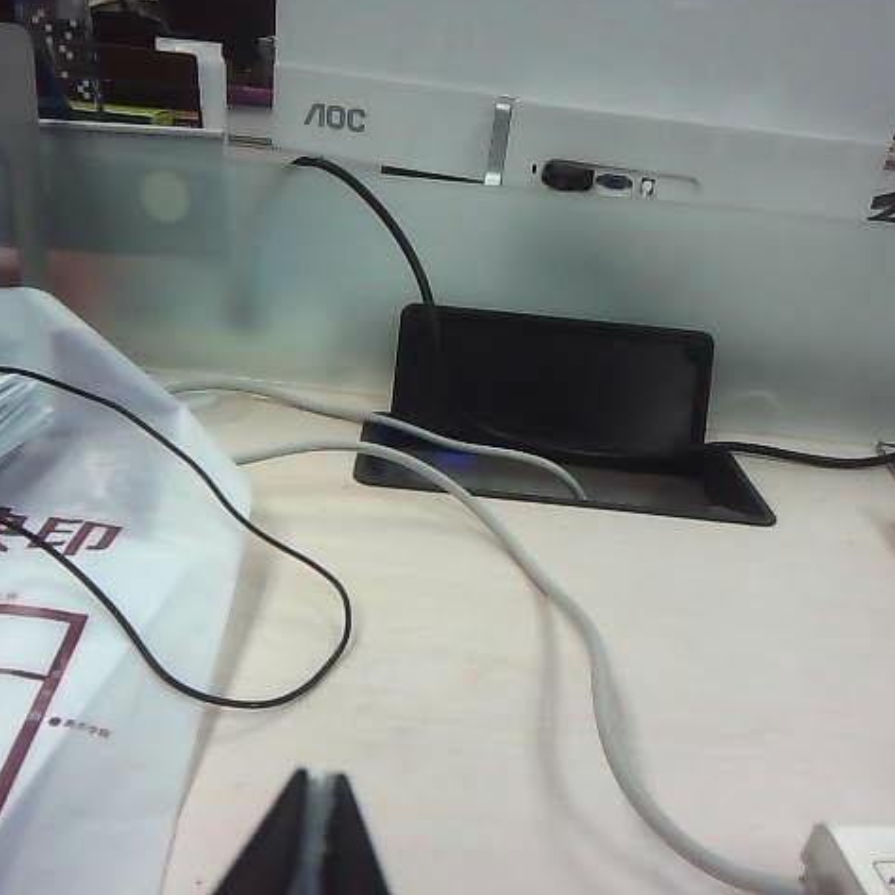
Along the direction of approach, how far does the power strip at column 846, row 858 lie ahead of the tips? Around 10.4 cm forward.
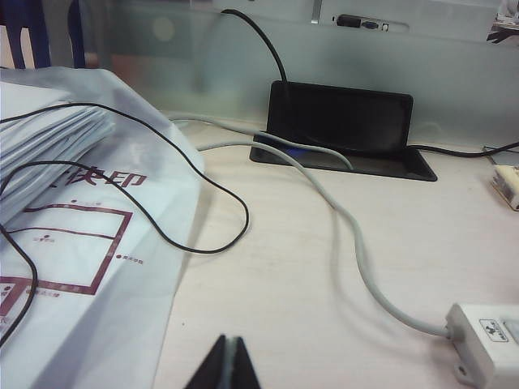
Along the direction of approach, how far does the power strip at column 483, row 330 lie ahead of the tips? Around 10.9 cm forward.
